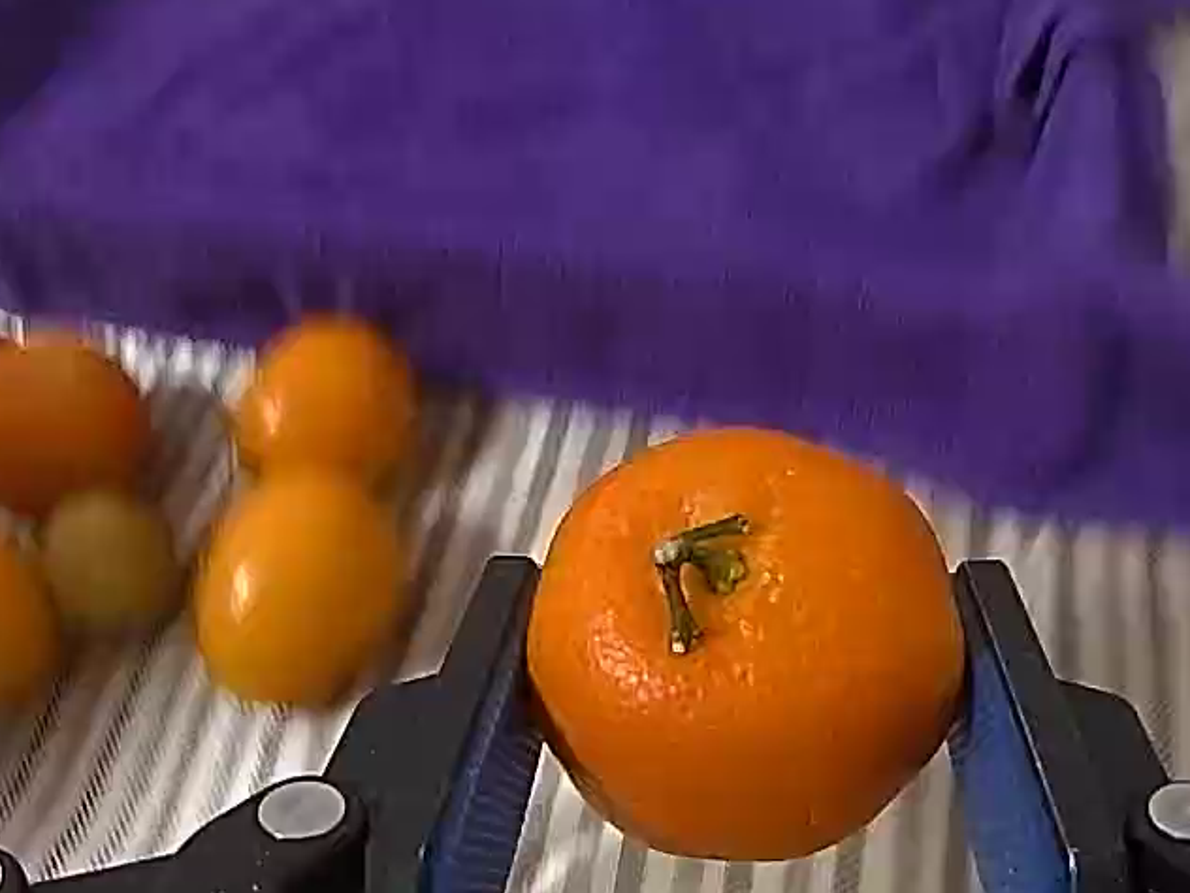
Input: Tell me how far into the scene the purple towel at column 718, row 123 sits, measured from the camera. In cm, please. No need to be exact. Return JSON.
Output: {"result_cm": 28}
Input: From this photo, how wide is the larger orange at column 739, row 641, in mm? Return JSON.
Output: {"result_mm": 39}
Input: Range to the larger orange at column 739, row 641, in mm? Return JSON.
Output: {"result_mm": 95}
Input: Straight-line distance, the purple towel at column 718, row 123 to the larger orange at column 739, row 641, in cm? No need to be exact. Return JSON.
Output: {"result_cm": 19}
